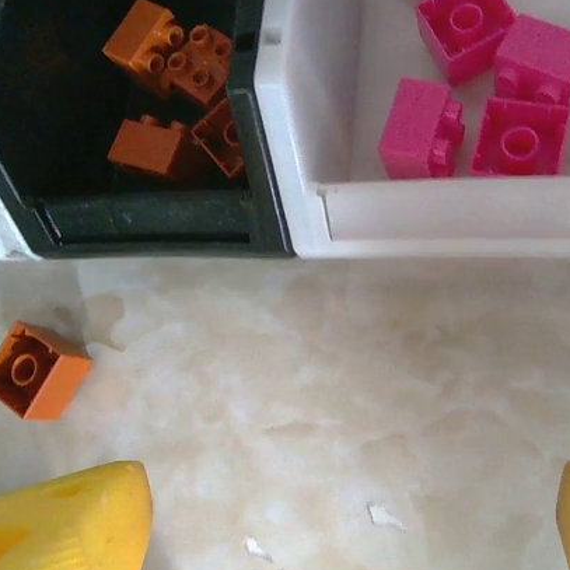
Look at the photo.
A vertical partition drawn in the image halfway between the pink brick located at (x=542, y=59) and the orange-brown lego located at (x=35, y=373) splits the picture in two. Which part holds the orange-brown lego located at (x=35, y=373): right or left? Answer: left
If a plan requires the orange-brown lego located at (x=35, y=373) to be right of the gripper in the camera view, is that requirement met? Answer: no
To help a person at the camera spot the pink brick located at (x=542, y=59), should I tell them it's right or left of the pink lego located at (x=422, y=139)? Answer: right
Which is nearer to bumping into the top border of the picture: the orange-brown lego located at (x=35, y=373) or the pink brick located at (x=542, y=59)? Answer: the pink brick
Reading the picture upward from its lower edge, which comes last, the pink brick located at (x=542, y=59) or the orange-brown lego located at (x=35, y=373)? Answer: the pink brick
